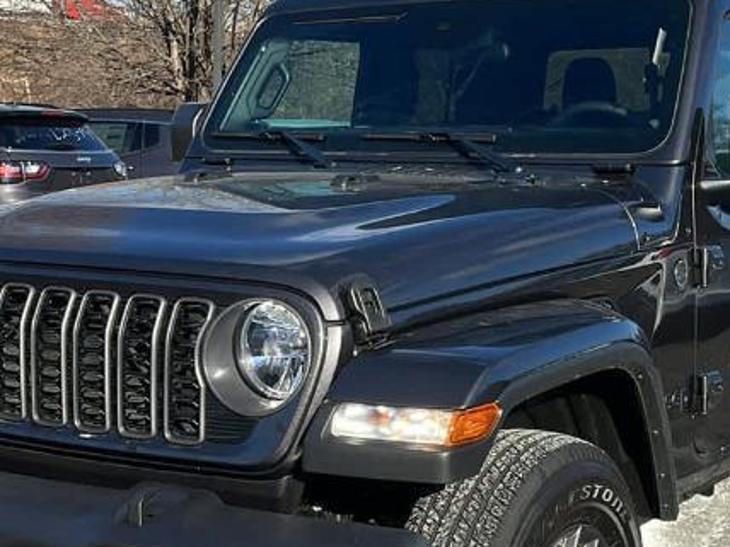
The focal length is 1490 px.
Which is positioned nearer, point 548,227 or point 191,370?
point 191,370

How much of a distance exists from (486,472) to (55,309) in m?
0.95

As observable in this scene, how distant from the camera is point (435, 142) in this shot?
4.18 m

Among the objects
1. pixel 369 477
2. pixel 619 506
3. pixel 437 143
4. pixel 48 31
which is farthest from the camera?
pixel 48 31

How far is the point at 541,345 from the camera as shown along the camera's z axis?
10.0 feet

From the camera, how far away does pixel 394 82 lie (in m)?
4.43

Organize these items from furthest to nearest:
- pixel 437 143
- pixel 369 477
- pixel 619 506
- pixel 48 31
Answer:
1. pixel 48 31
2. pixel 437 143
3. pixel 619 506
4. pixel 369 477

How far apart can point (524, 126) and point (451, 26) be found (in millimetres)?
445

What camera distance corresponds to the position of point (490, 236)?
11.0ft

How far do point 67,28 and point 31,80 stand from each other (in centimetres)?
178

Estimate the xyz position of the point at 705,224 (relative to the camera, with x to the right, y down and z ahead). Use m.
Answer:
(0.92, -0.13, 4.04)

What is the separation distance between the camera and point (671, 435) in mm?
3743

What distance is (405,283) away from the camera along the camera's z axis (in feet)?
9.93

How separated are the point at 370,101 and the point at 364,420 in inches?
72.4

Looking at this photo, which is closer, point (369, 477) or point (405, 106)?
point (369, 477)

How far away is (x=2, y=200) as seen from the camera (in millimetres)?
11941

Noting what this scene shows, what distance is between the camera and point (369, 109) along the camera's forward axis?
4398 mm

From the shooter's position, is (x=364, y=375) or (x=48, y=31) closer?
(x=364, y=375)

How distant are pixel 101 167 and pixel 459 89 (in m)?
8.80

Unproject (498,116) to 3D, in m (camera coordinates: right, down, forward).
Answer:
(0.38, -0.44, 4.22)

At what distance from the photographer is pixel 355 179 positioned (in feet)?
12.8

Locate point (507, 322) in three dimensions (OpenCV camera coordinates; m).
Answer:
(0.30, 0.11, 3.18)

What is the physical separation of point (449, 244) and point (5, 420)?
102cm
